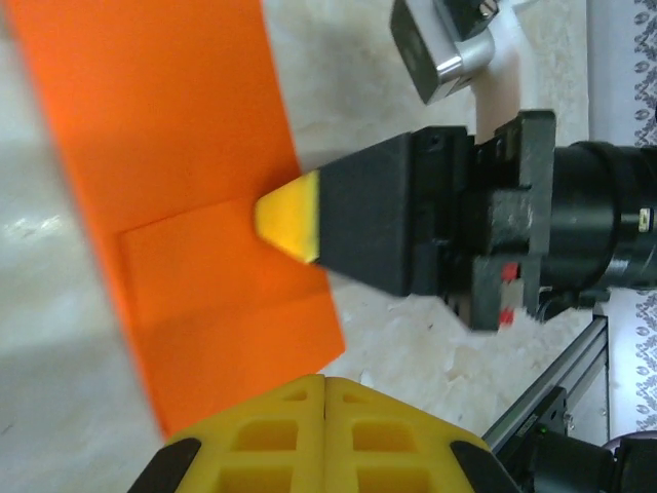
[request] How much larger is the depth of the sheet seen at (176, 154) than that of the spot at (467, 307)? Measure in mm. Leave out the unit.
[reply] 25
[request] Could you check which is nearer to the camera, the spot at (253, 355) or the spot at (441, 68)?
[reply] spot at (441, 68)
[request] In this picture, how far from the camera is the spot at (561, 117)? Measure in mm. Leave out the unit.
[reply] 443
